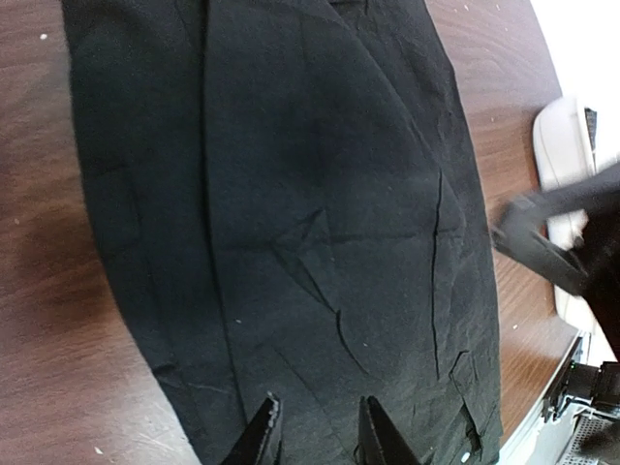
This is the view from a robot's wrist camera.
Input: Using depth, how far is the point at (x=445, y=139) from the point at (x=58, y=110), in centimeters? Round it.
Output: 24
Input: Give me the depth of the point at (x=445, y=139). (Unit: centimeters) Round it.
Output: 22
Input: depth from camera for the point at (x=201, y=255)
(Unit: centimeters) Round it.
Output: 13
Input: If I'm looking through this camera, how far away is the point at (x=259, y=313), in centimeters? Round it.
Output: 14
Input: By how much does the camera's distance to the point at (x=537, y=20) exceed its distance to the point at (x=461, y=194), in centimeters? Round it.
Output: 19
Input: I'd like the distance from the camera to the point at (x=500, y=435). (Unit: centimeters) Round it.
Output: 29
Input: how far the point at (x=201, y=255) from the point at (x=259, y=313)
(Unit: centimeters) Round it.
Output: 4
